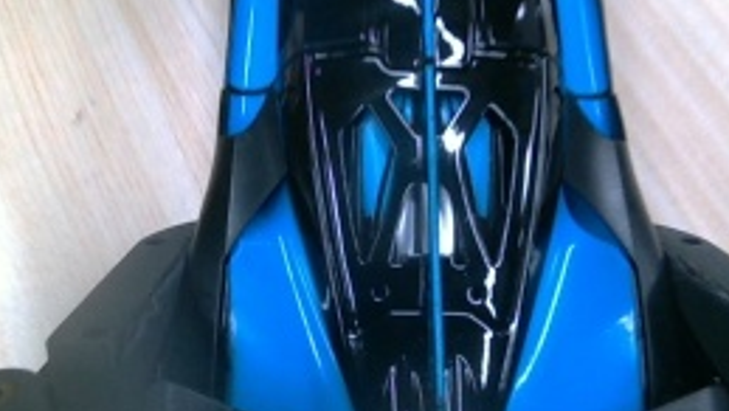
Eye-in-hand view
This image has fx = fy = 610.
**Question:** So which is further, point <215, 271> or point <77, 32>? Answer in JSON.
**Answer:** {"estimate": "point <77, 32>"}

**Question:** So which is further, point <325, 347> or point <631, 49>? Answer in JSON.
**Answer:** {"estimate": "point <631, 49>"}

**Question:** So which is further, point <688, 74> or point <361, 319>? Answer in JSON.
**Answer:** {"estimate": "point <688, 74>"}

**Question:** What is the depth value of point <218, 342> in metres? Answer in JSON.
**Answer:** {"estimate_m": 0.076}

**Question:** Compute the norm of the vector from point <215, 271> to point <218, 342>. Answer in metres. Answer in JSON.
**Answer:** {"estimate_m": 0.009}

